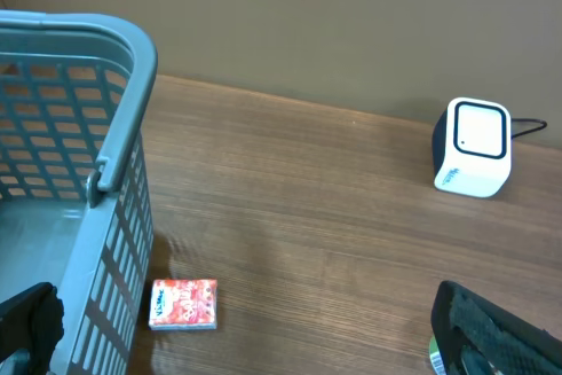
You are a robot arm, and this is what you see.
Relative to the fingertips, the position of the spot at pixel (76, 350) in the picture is lower.
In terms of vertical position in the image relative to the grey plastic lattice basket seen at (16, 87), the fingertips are further down.
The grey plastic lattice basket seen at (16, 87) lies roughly 36.1 cm from the fingertips.
